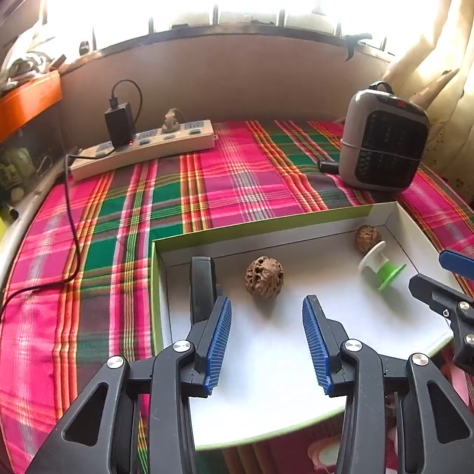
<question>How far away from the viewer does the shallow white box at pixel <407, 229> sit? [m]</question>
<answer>0.205 meters</answer>
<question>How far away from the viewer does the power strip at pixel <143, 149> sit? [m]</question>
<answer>0.293 meters</answer>
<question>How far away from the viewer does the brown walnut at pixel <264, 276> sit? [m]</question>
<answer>0.157 meters</answer>
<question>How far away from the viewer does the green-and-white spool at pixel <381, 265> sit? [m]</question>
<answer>0.175 meters</answer>
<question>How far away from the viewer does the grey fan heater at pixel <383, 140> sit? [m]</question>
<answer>0.224 meters</answer>
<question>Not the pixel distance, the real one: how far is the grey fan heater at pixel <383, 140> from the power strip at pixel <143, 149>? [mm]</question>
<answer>332 millimeters</answer>
